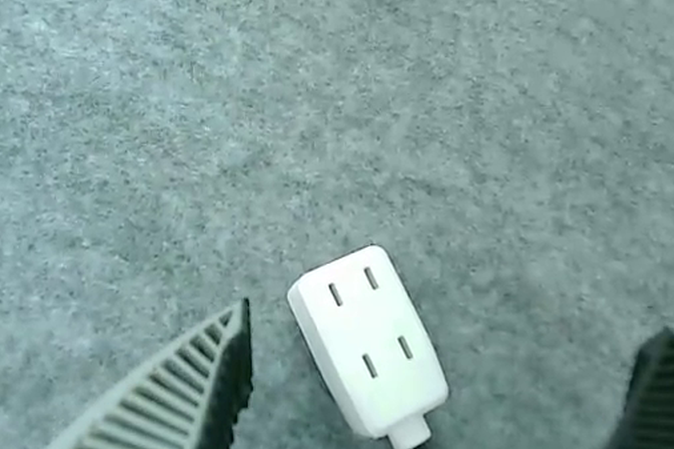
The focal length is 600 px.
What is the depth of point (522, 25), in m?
0.200
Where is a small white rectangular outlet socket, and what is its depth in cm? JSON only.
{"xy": [366, 341], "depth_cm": 14.0}
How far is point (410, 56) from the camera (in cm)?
18.5
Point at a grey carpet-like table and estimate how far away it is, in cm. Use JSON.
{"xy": [157, 89], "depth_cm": 16.3}
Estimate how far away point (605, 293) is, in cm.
17.4
